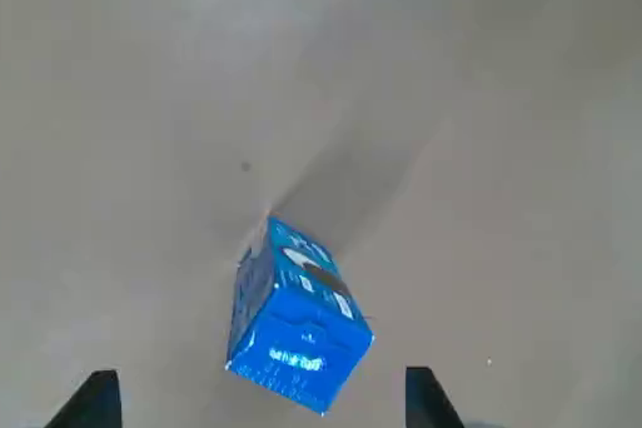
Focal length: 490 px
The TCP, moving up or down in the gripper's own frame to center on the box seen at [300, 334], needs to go 1 in down.
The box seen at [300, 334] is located 4 in from the end effector's fingertips.
